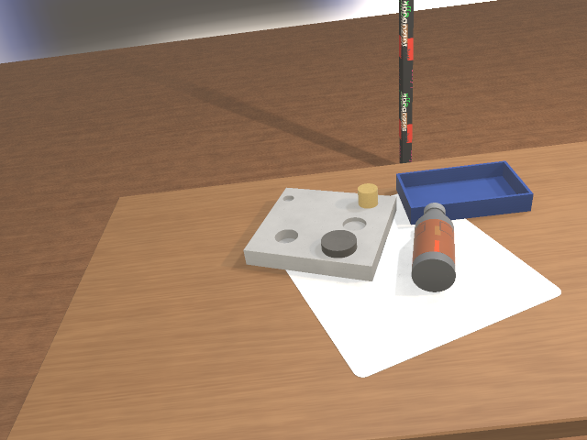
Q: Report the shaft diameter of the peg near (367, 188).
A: 1.2 inches
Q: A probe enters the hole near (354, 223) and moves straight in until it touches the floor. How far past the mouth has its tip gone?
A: 0.3 inches
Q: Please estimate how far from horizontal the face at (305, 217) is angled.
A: 0°
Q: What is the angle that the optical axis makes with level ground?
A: 33°
